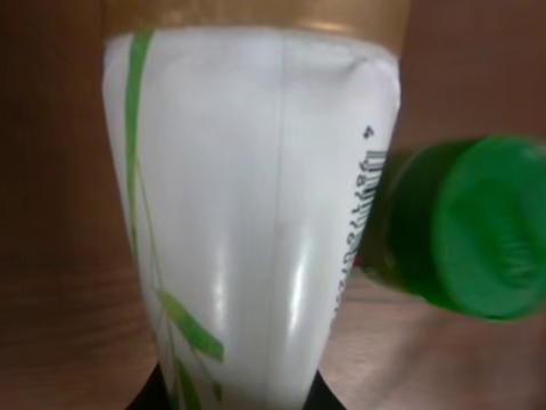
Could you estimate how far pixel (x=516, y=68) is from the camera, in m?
0.278 metres

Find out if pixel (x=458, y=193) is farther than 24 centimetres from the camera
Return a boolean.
False

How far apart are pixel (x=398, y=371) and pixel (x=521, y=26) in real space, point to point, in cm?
25.5 centimetres

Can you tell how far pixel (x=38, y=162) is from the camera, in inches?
6.2 inches

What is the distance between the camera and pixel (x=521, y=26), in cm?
28.0 centimetres

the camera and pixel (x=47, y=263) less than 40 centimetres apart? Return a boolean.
True

